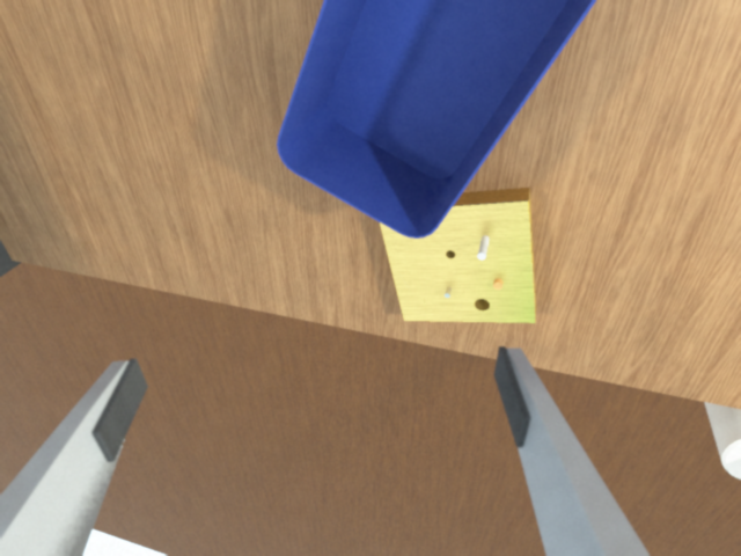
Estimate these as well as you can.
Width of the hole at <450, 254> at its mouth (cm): 1.0 centimeters
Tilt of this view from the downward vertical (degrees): 41°
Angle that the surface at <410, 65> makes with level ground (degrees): 0°
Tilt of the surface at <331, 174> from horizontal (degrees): 90°
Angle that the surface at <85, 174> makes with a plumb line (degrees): 90°
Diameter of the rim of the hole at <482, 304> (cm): 1.6 centimeters
